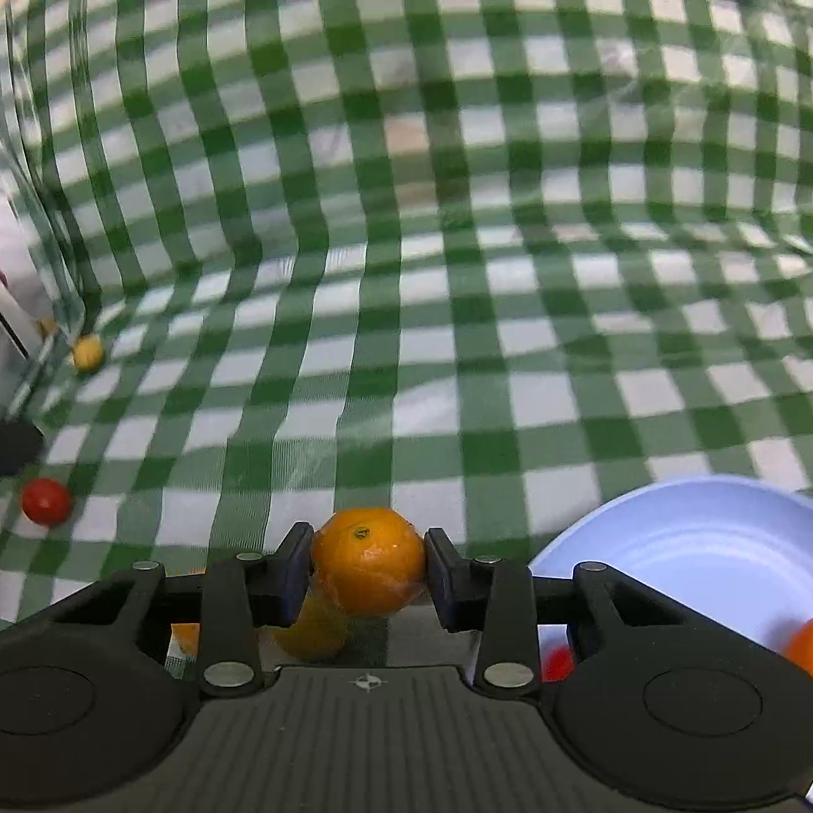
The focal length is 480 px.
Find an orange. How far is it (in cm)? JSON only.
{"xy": [368, 554], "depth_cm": 12.3}
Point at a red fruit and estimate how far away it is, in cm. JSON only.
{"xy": [47, 502], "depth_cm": 23.0}
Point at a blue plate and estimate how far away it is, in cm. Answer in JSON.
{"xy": [749, 554], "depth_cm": 14.4}
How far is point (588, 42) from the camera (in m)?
0.250
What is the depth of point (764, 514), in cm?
14.3
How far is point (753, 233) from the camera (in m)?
0.289
